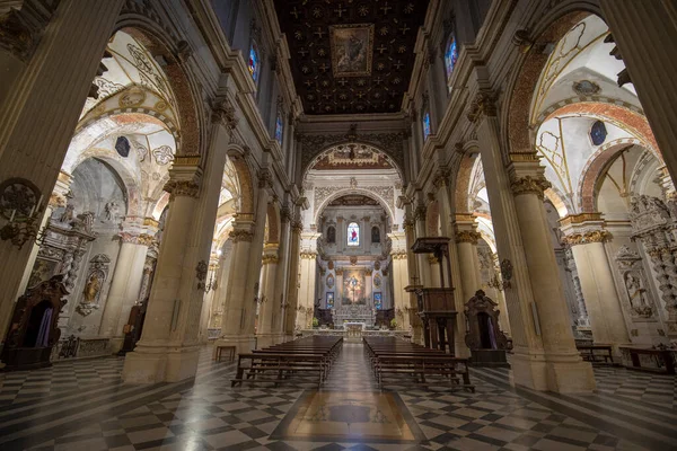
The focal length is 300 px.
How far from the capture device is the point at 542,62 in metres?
6.30

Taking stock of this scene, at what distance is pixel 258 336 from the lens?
12289 mm

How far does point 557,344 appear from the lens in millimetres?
5441

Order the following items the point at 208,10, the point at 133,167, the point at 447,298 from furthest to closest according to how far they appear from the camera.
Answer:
the point at 133,167
the point at 447,298
the point at 208,10

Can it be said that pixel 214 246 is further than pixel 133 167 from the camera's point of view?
Yes

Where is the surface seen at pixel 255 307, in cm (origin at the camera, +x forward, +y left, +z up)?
(1063, 294, -290)

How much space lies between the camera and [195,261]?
6.68 metres

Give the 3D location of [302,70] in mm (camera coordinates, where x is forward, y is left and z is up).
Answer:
(15375, 1822, 7954)

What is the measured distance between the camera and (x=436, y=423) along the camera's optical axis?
11.5 ft

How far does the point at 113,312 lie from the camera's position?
39.7 feet

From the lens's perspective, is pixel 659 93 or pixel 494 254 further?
pixel 494 254

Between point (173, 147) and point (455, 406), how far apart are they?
13677 millimetres

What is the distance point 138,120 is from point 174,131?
1654 millimetres

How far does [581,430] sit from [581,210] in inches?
459

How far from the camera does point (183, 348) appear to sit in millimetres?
6148

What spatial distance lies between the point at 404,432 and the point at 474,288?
738 cm

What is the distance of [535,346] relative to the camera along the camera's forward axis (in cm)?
557

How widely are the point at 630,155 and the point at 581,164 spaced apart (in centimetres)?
170

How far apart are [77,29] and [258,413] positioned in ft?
17.6

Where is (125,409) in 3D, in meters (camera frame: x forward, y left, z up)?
(3.92, 2.78, -2.41)

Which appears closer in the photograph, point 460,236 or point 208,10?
point 208,10

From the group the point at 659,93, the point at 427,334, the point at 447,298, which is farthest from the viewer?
the point at 427,334

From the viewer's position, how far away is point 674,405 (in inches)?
167
